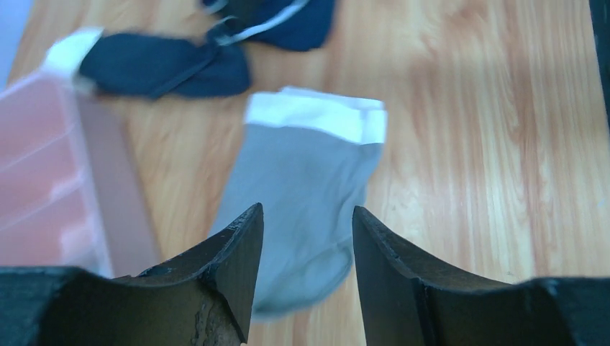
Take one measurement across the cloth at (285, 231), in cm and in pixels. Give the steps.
Actual size ≈ 22.5 cm
Opposite edges: (262, 319), (322, 93)
Size in the image = √((322 − 262)² + (319 − 93)²) = 234 px
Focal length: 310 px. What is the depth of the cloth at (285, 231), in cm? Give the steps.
Depth = focal length × actual size ÷ size in the image = 310 × 22.5 ÷ 234 = 29.8 cm
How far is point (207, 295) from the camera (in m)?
0.07
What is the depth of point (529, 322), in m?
0.04
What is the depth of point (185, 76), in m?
0.34
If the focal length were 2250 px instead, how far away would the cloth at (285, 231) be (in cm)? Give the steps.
Depth = focal length × actual size ÷ size in the image = 2250 × 22.5 ÷ 234 = 216.3 cm
